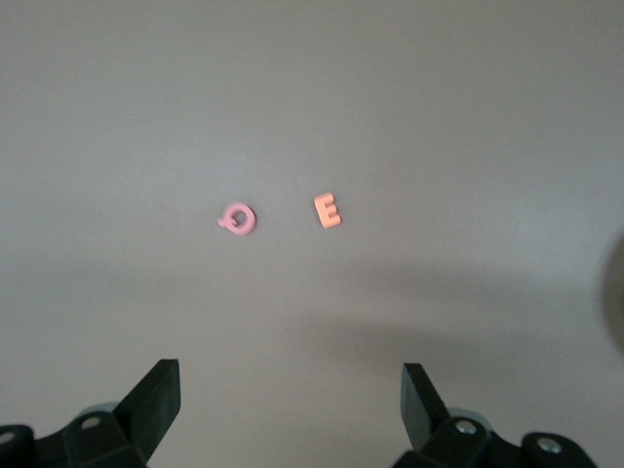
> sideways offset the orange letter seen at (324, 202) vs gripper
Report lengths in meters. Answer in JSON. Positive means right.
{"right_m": 0.020}
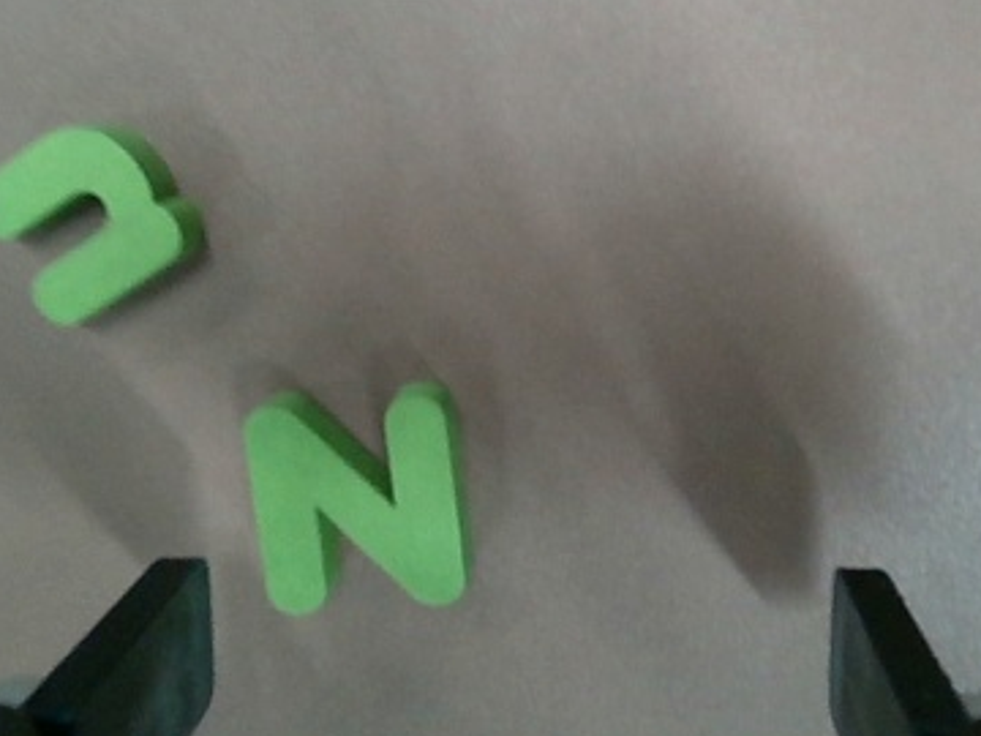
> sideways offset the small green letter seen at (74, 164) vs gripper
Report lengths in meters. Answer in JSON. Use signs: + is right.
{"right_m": -0.060}
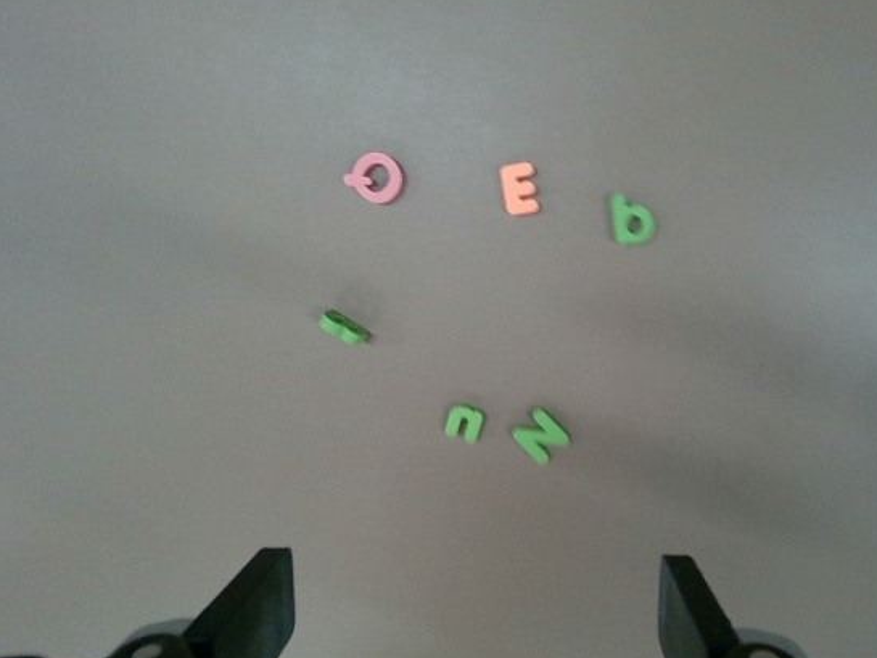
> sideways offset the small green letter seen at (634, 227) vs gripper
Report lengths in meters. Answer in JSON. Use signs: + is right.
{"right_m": 0.088}
